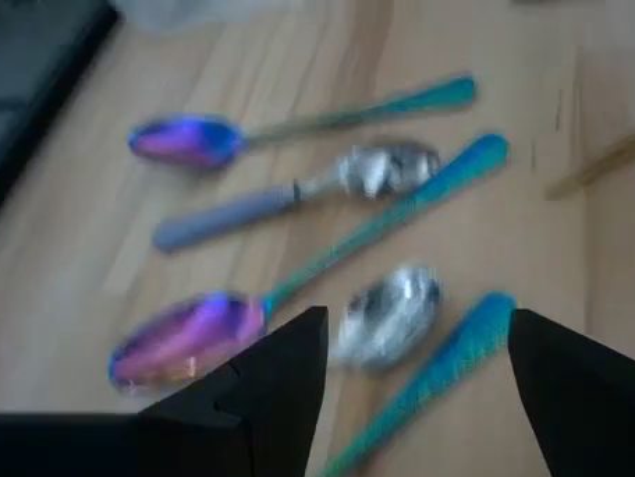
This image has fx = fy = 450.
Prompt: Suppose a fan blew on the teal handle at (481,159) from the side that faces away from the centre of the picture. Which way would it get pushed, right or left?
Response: Left

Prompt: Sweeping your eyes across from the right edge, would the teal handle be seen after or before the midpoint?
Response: Before

